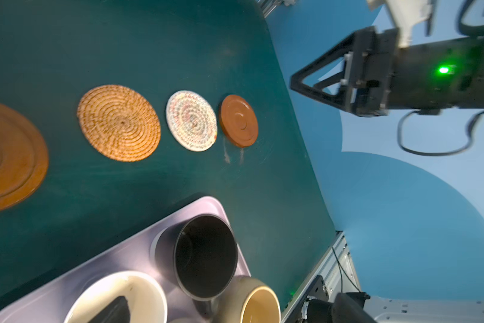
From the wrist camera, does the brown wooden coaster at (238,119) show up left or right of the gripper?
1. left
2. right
2
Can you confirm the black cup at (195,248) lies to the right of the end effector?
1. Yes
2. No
2
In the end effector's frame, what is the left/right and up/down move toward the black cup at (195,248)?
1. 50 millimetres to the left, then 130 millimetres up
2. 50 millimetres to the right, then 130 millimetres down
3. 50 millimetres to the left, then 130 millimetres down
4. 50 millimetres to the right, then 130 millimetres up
3
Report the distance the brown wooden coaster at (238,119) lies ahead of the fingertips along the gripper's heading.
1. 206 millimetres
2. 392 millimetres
2
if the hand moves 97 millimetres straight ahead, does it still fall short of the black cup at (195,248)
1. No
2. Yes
2
